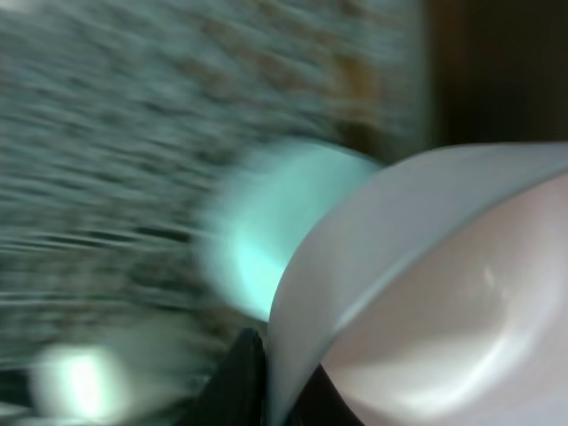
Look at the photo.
Compared to the point at (498, 140), how much farther from the lens is the point at (135, 84)?
Answer: 0.135 m
What's the depth to the point at (36, 135)?
Answer: 0.449 m
the point at (542, 86) further from lens than the point at (59, 243)
Return a boolean.
Answer: False
From the camera's viewpoint, is the point at (407, 369) closer in than the point at (127, 160)? Return a boolean.
Answer: True
Find the distance between the point at (59, 243) and the point at (135, 84).
Answer: 0.197 m
How far off is the point at (498, 140) from the point at (127, 160)?
Answer: 0.341 m
